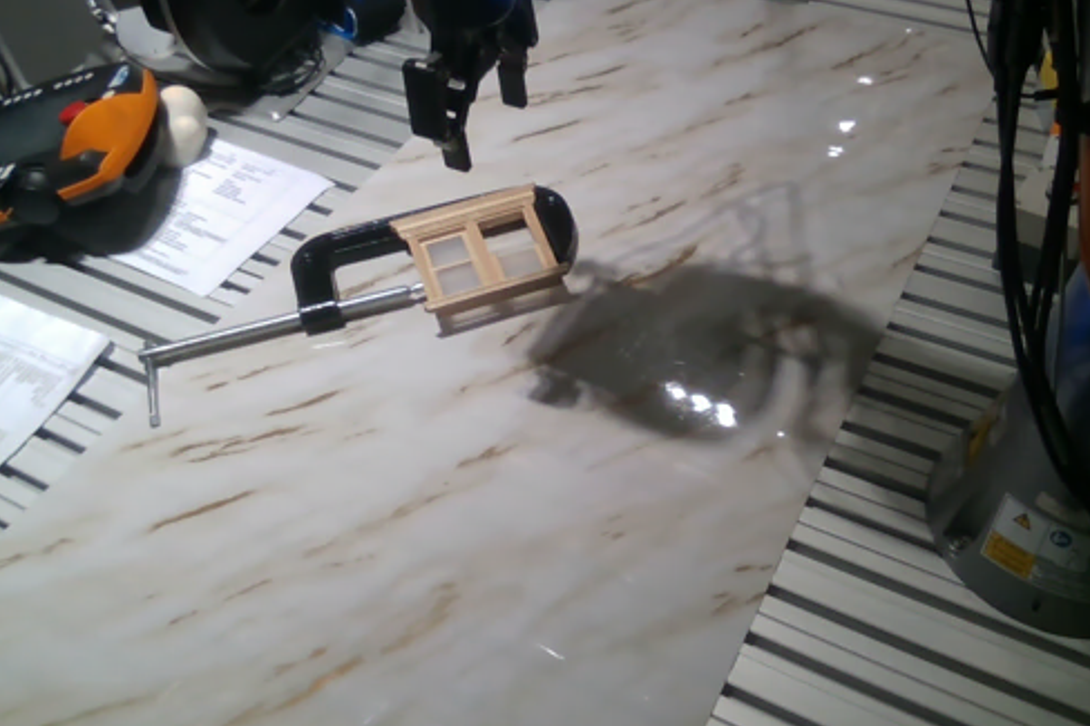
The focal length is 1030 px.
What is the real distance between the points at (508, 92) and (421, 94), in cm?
12.9
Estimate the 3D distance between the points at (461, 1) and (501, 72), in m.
0.136
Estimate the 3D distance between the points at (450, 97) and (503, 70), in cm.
9.0
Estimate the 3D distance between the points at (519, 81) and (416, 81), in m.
0.130
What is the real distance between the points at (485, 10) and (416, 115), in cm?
9.2
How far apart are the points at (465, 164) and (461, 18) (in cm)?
12.0
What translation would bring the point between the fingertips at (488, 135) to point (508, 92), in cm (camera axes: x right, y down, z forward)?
1.5, -3.9, 1.7
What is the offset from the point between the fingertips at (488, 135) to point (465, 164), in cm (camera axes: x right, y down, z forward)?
-1.3, 3.1, -3.8
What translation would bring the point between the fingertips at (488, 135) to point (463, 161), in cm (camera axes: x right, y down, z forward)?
-1.4, 2.9, -3.9
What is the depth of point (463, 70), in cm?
75.7
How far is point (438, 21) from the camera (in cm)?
72.5
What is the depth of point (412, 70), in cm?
73.0
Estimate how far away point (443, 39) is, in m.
0.735
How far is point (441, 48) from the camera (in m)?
0.743
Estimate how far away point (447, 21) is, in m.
0.723
